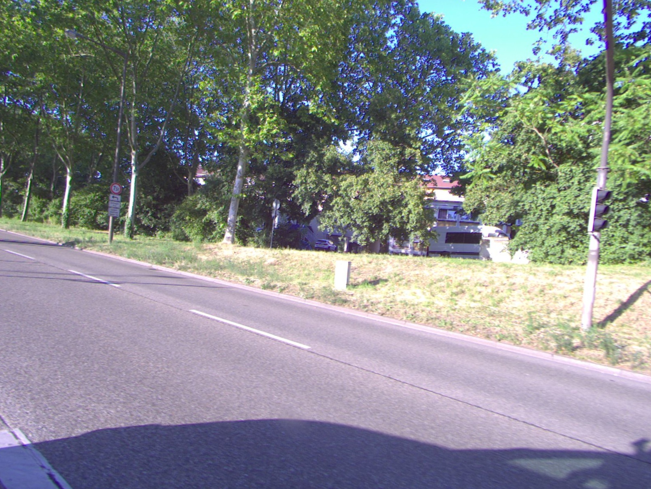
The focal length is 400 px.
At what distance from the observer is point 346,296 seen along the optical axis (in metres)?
10.7

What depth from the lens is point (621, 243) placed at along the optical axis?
15.2 m

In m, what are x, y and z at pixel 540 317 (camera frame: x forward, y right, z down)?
(8.56, 4.60, 1.51)

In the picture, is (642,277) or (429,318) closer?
(429,318)

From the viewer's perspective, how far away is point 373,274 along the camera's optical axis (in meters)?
14.0

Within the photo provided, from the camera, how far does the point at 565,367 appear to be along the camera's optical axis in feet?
22.5

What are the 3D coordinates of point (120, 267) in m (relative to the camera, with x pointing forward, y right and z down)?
(14.16, -7.25, 0.80)

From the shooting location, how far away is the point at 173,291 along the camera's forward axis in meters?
10.1

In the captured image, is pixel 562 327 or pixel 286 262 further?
pixel 286 262

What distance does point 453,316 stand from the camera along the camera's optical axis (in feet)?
30.8

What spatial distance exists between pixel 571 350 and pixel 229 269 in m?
10.7

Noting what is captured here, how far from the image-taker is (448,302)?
35.3 ft

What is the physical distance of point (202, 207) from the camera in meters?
31.0

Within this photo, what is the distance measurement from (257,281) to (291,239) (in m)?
16.8

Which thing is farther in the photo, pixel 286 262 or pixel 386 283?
pixel 286 262

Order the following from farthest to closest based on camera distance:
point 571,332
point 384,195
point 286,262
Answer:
point 384,195
point 286,262
point 571,332

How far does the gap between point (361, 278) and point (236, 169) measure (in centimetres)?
1505

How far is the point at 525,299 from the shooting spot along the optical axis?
10759 mm

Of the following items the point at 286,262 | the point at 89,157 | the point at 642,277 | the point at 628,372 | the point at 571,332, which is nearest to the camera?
the point at 628,372

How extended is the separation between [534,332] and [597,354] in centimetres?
123

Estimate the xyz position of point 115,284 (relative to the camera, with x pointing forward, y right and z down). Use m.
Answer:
(10.06, -5.27, 0.97)

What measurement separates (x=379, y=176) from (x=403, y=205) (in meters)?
3.01

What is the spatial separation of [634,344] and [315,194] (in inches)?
607
